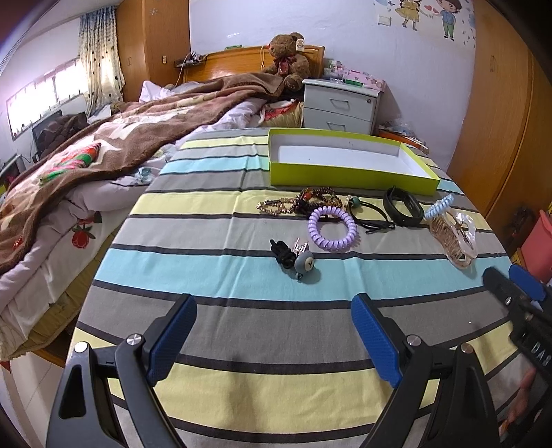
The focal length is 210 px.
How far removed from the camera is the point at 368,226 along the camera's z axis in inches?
8.83

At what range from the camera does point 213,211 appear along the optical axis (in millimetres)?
241

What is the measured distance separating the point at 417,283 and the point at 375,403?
0.122 metres

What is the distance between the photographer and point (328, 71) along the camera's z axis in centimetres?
103.3

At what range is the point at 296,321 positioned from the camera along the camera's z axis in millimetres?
152

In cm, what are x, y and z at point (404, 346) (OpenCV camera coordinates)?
(5.3, 4.4, 6.5)

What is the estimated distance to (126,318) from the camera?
0.471ft

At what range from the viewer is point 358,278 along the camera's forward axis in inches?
7.03

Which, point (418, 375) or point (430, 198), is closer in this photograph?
point (418, 375)

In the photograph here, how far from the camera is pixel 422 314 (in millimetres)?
149

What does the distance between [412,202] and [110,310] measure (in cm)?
37.1

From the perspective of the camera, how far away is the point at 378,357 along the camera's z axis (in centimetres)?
7.4

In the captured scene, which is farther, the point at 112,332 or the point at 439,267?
the point at 439,267

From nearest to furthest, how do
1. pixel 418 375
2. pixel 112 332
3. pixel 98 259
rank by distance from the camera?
pixel 418 375 → pixel 112 332 → pixel 98 259

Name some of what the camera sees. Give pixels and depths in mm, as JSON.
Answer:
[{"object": "striped worktop", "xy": [214, 262], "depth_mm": 191}]

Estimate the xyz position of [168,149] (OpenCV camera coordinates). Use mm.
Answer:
(-301, -254, 523)

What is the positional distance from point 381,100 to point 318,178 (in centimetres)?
138.7

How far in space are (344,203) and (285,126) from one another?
92.0 cm
